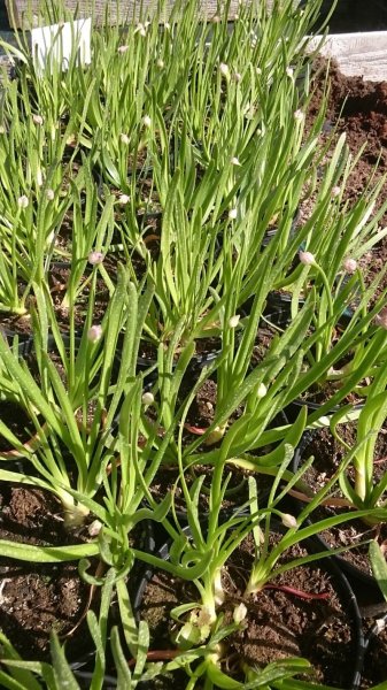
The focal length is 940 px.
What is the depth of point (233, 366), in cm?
59.0
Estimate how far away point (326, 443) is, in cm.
65.4
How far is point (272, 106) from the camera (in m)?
0.771
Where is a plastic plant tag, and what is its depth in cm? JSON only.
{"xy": [61, 45], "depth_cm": 87.5}
